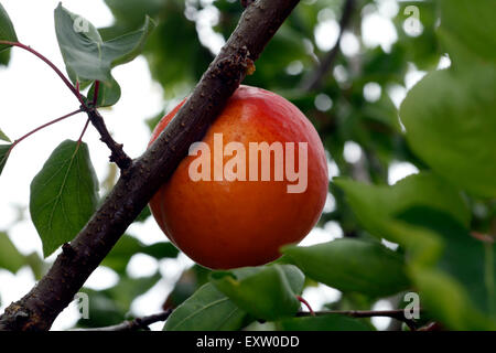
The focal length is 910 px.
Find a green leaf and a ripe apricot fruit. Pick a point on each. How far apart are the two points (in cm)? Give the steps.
Green leaf: at (401, 200), depth ≈ 21.1 cm
Ripe apricot fruit: at (251, 194), depth ≈ 26.9 cm
Gap across the image ≈ 3.5 cm
Depth gap = 26.9 - 21.1 = 5.8 cm
Distance = √(gap across the image² + depth gap²) = √(3.5² + 5.8²) = 6.8 cm
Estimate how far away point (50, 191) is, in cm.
31.4
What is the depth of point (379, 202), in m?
0.21
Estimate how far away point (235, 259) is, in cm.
28.0
